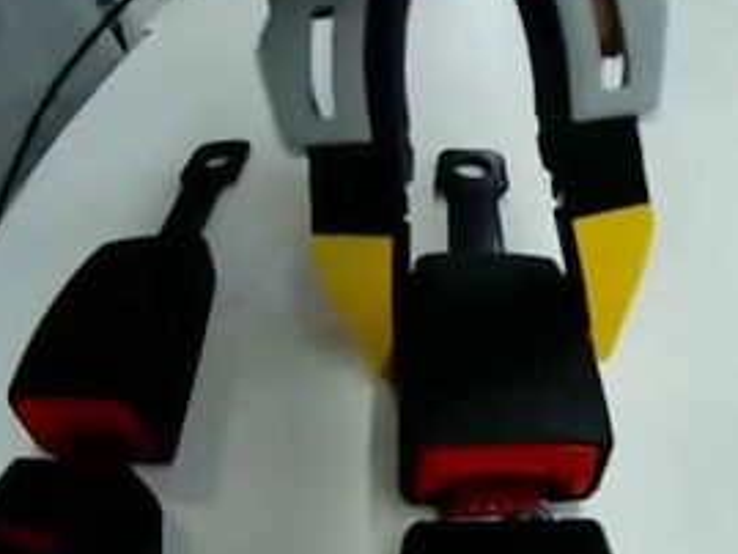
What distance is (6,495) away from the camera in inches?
4.63

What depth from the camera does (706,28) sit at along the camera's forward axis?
14.96 inches

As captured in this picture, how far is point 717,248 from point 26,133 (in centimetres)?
33.0

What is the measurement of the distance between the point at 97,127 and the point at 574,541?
12.19 inches

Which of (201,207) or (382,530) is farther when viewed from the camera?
(201,207)

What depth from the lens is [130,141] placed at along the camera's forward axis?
0.918 feet

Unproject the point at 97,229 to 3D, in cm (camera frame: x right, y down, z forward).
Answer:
(-11.8, -2.4, 23.2)

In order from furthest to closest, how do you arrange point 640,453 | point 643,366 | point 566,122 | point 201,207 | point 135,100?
point 135,100 → point 201,207 → point 643,366 → point 640,453 → point 566,122

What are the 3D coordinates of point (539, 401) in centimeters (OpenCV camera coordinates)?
(3.9, 2.8, 12.7)

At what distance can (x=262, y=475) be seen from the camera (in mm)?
150

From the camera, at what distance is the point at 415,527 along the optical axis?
0.12m

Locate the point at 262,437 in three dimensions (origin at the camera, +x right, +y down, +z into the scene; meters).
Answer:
(-0.031, 0.044, 0.159)

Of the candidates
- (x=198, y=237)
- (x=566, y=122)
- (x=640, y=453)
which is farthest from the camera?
(x=198, y=237)

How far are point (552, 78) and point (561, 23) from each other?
0.044 feet

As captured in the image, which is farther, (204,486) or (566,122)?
(204,486)

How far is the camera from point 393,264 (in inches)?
5.60

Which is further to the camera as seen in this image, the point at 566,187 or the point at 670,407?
the point at 670,407

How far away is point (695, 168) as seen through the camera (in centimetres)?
23.9

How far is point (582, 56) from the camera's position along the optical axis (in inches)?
4.52

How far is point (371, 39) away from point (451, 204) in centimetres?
9.2

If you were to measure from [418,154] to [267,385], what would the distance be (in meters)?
0.13

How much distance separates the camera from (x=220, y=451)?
0.514 ft

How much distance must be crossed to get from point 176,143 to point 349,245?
171 millimetres
